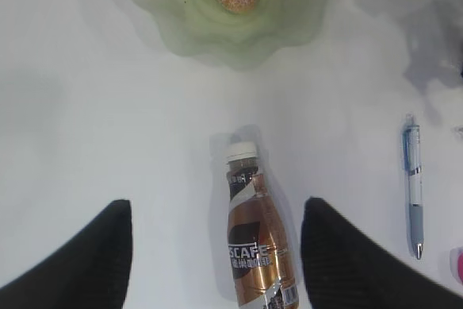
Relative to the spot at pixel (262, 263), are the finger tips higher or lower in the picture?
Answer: higher
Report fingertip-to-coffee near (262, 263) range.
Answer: roughly 0.258 metres
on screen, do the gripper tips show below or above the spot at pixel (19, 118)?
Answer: below
